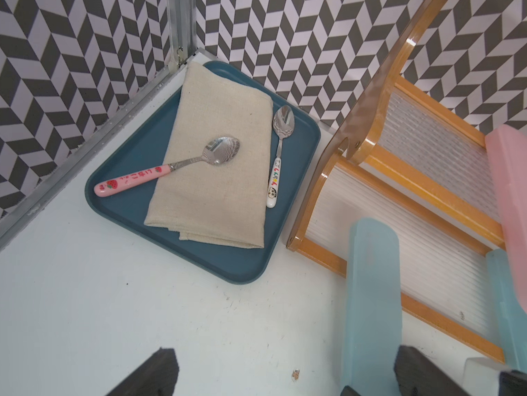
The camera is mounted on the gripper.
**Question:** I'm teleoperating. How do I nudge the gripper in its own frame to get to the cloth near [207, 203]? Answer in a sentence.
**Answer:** Shift 3.6 in to the left, 1.3 in down and 9.0 in forward.

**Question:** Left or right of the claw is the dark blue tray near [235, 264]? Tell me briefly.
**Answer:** Left for the dark blue tray near [235, 264].

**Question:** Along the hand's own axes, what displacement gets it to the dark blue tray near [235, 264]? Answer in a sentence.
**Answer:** You'd move 2.1 in to the left, 3.8 in down and 7.4 in forward.

